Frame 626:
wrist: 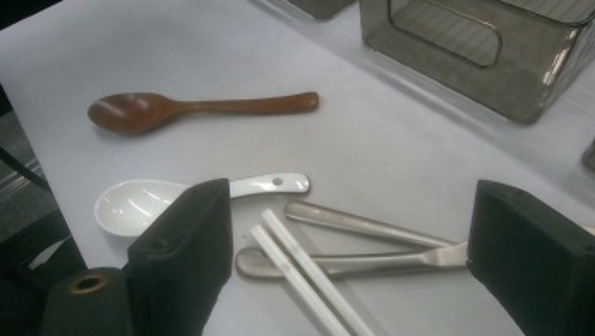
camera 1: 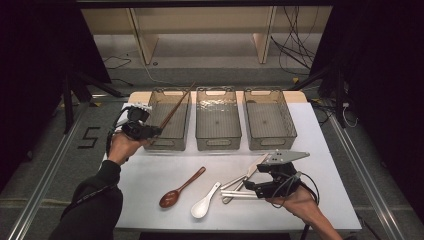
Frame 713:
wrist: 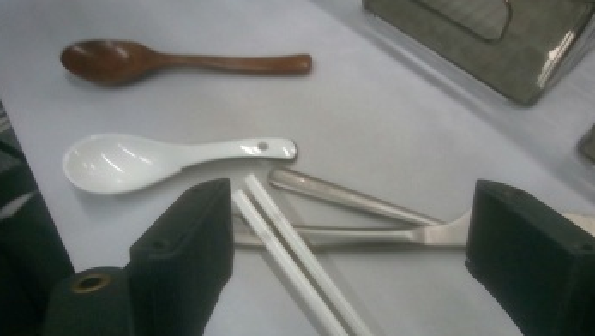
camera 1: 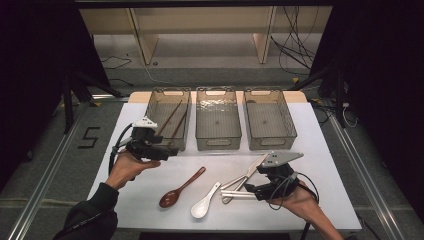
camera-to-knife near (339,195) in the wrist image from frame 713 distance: 21.0 cm
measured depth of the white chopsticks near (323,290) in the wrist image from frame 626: 19.7 cm
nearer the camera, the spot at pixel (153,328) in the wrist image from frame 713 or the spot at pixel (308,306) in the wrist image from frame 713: the spot at pixel (153,328) in the wrist image from frame 713
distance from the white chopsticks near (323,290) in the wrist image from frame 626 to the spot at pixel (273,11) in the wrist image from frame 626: 27.5 cm
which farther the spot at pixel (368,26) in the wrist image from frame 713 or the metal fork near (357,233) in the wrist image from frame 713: the spot at pixel (368,26) in the wrist image from frame 713
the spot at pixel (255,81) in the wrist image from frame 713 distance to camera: 26.8 cm
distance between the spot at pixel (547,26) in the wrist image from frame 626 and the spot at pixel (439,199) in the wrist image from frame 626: 10.6 cm
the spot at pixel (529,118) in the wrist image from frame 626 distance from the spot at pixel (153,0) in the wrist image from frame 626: 38.5 cm
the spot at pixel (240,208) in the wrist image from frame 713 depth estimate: 20.5 cm
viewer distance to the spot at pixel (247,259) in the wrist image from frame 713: 20.1 cm
